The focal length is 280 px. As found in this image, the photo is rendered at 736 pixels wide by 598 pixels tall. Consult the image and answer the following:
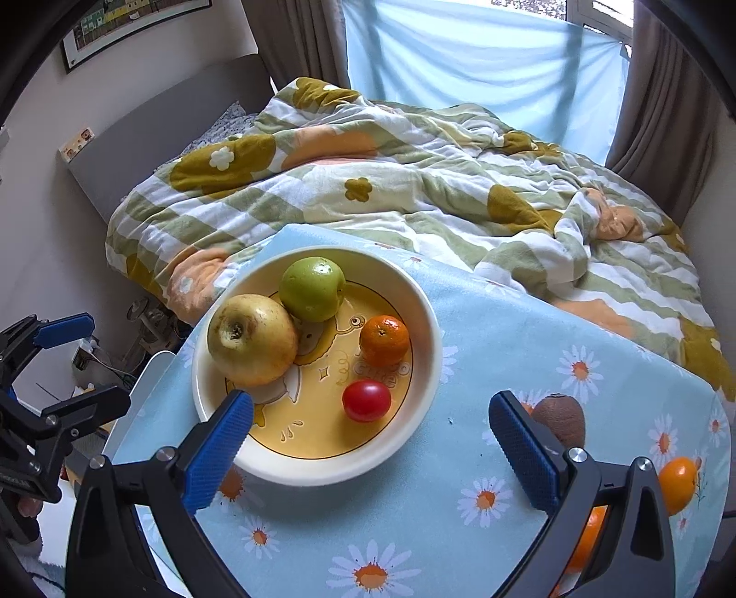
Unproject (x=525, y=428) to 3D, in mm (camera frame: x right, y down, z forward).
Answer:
(53, 39, 81)

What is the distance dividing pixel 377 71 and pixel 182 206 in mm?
1146

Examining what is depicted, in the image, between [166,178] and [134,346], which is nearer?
[166,178]

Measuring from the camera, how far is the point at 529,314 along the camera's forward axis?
0.24 metres

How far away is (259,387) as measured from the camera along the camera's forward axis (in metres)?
0.22

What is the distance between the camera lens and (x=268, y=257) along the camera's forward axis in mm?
306

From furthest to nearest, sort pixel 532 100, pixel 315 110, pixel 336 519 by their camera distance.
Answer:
pixel 532 100 → pixel 315 110 → pixel 336 519

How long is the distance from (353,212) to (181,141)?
91.1cm

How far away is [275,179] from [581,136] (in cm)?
132.4

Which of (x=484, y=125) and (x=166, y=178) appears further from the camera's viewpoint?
(x=484, y=125)

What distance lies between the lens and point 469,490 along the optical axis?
16.7cm

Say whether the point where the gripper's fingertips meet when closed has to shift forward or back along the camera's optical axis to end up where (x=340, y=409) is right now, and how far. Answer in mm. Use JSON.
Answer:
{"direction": "forward", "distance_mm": 74}

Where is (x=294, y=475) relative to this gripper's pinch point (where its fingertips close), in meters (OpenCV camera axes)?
(-0.049, 0.067, 0.027)

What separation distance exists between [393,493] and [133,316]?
1.23 m

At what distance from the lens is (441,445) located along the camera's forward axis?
0.19m

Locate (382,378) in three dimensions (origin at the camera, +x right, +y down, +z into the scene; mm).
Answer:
(10, 49, 214)

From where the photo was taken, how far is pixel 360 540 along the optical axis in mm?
155

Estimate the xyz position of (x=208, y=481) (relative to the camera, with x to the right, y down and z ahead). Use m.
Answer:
(-0.051, 0.053, 0.067)

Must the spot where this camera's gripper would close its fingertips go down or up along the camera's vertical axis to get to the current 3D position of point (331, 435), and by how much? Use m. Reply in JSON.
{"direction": "down", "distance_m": 0.052}

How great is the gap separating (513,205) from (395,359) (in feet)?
1.68

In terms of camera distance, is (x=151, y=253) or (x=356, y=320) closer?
(x=356, y=320)

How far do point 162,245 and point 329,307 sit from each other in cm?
68.2

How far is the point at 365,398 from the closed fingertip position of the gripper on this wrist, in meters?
0.06

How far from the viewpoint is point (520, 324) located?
23.3 centimetres

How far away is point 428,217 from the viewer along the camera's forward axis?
566 millimetres

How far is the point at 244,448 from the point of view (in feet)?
0.57

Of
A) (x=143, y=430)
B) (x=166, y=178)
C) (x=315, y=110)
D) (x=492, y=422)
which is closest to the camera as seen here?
(x=492, y=422)
